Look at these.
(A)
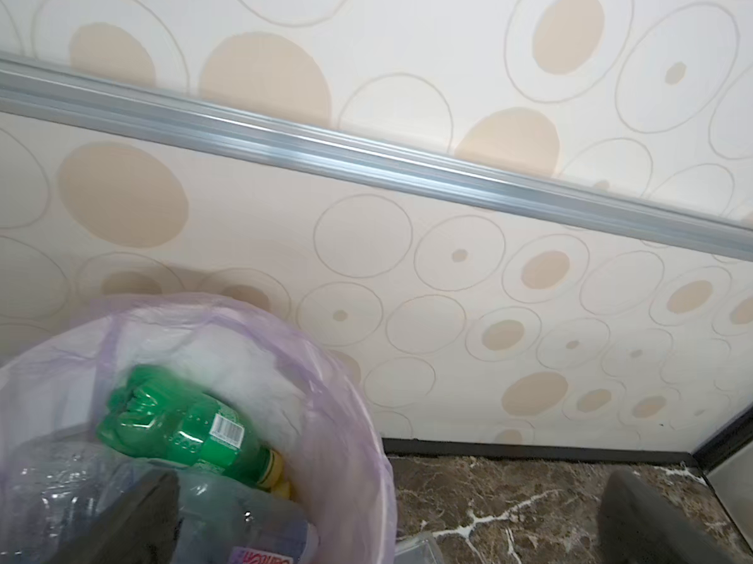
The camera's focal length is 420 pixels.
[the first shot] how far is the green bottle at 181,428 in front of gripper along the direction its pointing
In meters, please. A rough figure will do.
approximately 0.19 metres
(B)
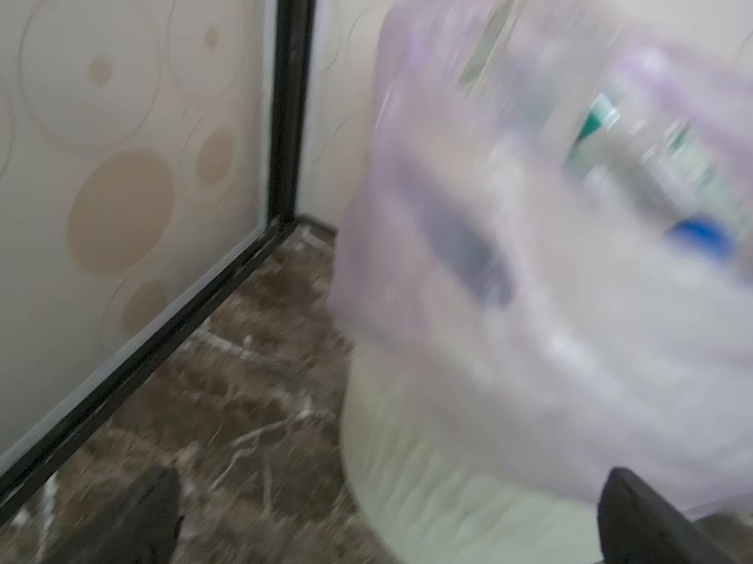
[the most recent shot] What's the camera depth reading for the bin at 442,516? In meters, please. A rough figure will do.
approximately 0.23 metres
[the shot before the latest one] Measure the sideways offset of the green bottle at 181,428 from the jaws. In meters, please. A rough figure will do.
left: 0.16 metres
